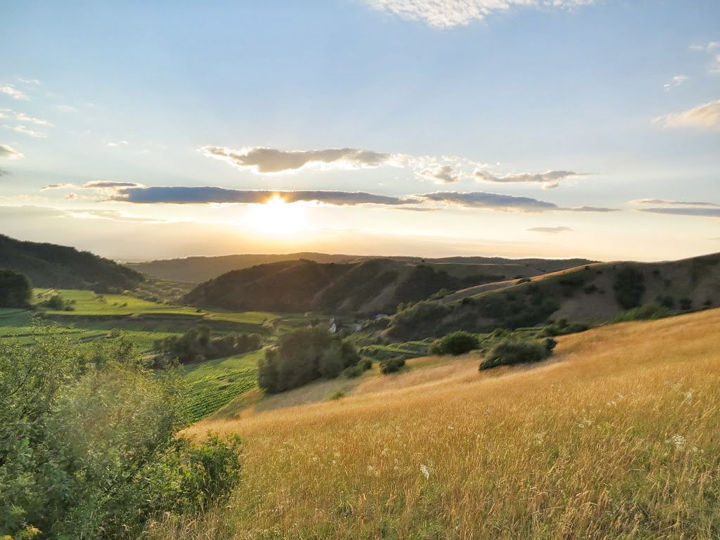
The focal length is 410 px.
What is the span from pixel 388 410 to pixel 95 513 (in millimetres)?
13749

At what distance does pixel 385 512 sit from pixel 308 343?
193ft

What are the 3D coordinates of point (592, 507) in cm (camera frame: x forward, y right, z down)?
(489, 280, 286)

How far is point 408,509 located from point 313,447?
16.8ft

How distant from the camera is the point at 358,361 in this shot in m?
61.6

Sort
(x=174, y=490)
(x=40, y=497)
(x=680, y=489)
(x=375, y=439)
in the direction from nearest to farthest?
(x=40, y=497), (x=680, y=489), (x=174, y=490), (x=375, y=439)

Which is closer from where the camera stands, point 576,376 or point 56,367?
point 56,367

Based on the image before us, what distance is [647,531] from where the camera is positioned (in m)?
4.43

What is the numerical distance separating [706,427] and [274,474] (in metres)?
7.59

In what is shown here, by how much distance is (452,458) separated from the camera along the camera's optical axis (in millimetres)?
6613

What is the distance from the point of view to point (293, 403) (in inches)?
1825

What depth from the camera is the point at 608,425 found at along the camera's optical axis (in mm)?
6945

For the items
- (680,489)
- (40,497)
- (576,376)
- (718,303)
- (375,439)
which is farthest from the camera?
(718,303)

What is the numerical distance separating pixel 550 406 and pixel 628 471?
4329mm

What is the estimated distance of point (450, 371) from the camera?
4256cm

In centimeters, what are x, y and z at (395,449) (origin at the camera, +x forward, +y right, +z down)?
(780, 68, 345)

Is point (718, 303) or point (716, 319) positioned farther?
point (718, 303)

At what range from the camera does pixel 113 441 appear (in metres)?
5.07

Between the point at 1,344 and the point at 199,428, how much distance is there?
29257mm

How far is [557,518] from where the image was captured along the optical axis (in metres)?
4.69

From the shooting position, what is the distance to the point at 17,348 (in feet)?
18.9

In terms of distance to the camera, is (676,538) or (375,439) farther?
(375,439)

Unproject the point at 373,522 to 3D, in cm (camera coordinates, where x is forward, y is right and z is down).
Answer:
(516, 17, 321)
